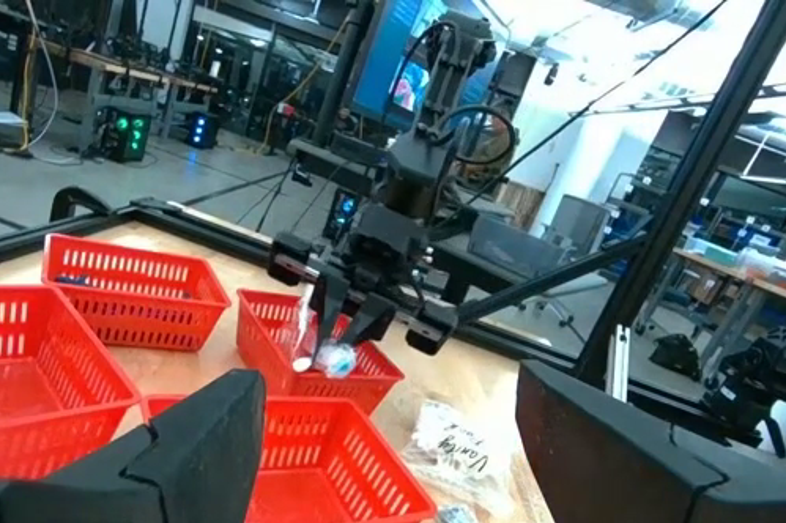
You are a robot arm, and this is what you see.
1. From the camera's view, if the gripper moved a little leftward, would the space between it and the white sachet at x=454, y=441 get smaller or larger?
Larger
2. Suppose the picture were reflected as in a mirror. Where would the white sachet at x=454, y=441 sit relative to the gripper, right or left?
Left
